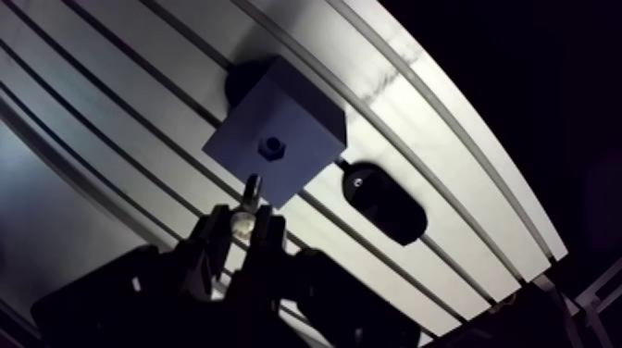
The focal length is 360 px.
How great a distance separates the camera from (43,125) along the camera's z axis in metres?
0.329

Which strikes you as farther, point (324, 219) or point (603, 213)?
point (603, 213)

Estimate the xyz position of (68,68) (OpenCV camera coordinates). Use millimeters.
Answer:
(-245, -118, 291)

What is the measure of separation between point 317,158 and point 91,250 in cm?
35.6

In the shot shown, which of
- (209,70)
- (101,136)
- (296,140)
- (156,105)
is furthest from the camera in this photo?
(101,136)

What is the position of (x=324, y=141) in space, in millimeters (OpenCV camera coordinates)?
(12, -29, 238)

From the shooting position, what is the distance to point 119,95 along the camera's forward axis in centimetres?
30.4

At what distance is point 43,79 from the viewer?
0.974 feet

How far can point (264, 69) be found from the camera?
0.910 feet

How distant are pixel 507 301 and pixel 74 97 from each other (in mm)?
1985

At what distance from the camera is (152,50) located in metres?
0.280

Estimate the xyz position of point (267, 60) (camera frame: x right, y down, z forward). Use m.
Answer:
(-0.033, -0.101, 0.280)

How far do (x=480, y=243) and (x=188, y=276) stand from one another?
1.132 feet

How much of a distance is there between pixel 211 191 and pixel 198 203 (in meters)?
0.023

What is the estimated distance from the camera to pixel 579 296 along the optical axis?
1.768 metres

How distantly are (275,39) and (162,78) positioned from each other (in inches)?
4.46

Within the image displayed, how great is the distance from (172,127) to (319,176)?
148mm

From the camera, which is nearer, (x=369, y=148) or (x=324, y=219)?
(x=369, y=148)

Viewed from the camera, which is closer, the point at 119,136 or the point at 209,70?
the point at 209,70

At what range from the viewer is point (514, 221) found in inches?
13.47

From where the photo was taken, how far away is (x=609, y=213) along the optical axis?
84.0 cm

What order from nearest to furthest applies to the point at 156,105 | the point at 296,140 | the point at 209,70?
1. the point at 296,140
2. the point at 209,70
3. the point at 156,105

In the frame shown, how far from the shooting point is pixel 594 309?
5.997ft
